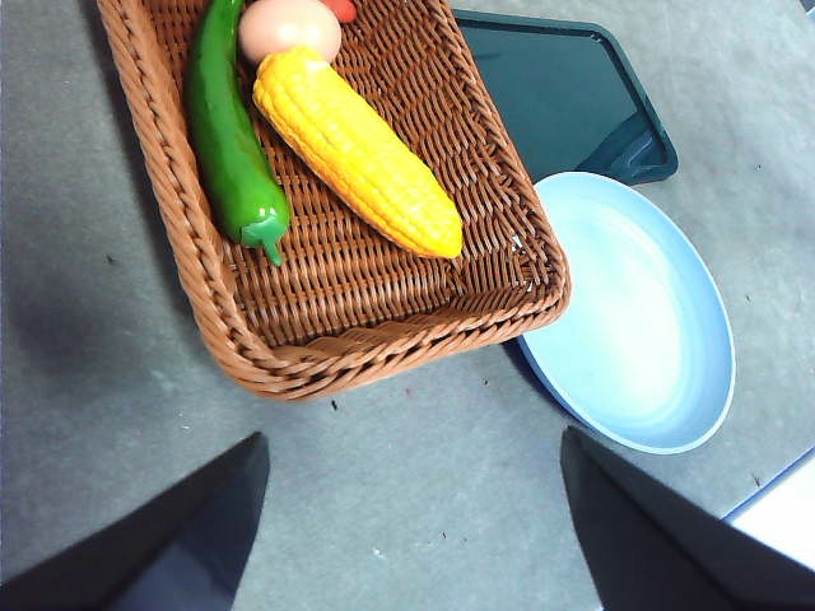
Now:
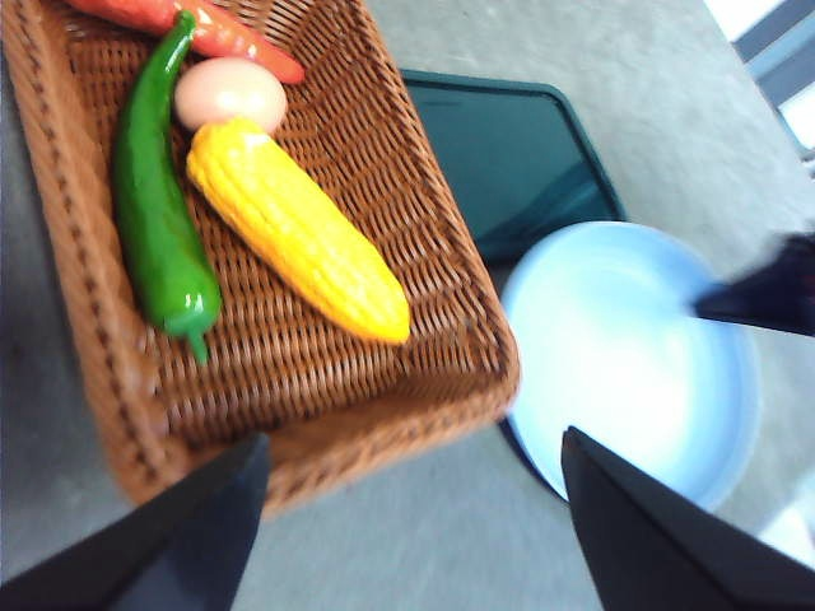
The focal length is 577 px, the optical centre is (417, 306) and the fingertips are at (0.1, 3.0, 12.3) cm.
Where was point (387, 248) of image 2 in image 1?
[439, 176]
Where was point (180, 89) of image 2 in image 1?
[244, 24]
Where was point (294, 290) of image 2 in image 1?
[354, 211]
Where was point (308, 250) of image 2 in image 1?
[367, 169]
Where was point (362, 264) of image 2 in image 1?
[418, 183]
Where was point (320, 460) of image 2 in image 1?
[385, 348]
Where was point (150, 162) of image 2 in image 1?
[221, 89]
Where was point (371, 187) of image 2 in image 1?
[422, 118]
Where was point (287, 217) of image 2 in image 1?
[347, 136]
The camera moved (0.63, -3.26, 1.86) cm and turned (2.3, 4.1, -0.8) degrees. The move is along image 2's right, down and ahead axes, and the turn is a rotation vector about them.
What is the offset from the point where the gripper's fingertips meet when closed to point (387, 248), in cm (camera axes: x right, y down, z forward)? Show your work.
In image 1: (439, 176)
Lens distortion: small
With the camera's turn undone = (439, 176) rotated by (-2.3, -4.1, 0.8) degrees = (399, 200)
Parallax in y = 200 - 248 = -48 px
Pixels from centre = 200 - 306 = -106 px
Depth = (focal length * move down - pixels from centre * move ahead) / parallax = (577 * (-3.26) - (-106) * 1.86) / (-48) = (-1881.02 - (-197.16)) / (-48) = -1683.86 / (-48) = 35.1 cm
Right of the camera = (x - centre x) * depth / focal length = (387 - 417) * 35.1 / 577 = -1.8 cm
Down from the camera = (y - centre y) * depth / focal length = (248 - 306) * 35.1 / 577 = -3.5 cm
Offset = (right, down, depth) - fingertips = (-1.8, -3.5, 35.1) - (0.1, 3.0, 12.3) = (-1.9, -6.5, 22.8) cm
Between the fingers? no
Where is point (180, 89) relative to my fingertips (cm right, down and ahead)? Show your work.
In image 1: (244, 24)
Lens distortion: small
With the camera's turn undone = (244, 24) rotated by (-2.3, -4.1, 0.8) degrees = (206, 43)
Parallax in y = 43 - 89 = -46 px
Pixels from centre = 43 - 306 = -263 px
Depth = (focal length * move down - pixels from centre * move ahead) / parallax = (577 * (-3.26) - (-263) * 1.86) / (-46) = (-1881.02 - (-489.18)) / (-46) = -1391.84 / (-46) = 30.3 cm
Right of the camera = (x - centre x) * depth / focal length = (180 - 417) * 30.3 / 577 = -12.4 cm
Down from the camera = (y - centre y) * depth / focal length = (89 - 306) * 30.3 / 577 = -11.4 cm
Offset = (right, down, depth) - fingertips = (-12.4, -11.4, 30.3) - (0.1, 3.0, 12.3) = (-12.5, -14.4, 18.0) cm
Between the fingers? no
